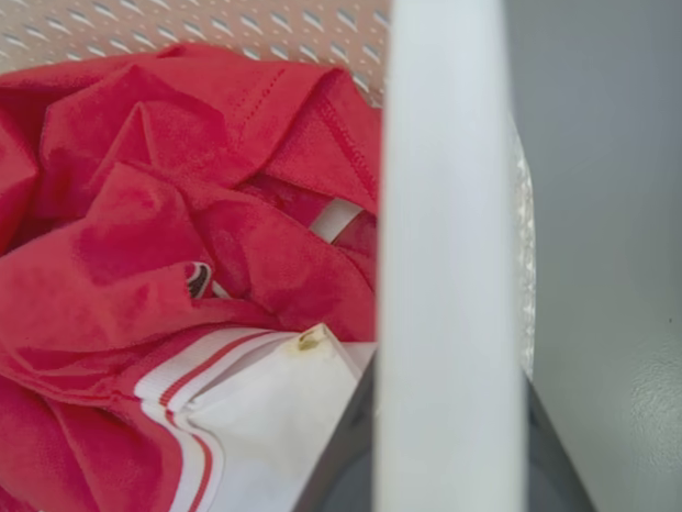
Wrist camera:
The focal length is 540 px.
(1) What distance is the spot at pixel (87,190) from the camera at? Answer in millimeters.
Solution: 188 mm
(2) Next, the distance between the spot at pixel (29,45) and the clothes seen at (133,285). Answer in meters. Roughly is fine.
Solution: 0.12 m
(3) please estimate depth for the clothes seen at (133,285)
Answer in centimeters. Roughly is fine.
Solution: 15 cm
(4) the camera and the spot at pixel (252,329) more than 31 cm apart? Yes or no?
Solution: No
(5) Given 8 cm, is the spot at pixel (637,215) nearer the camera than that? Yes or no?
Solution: No
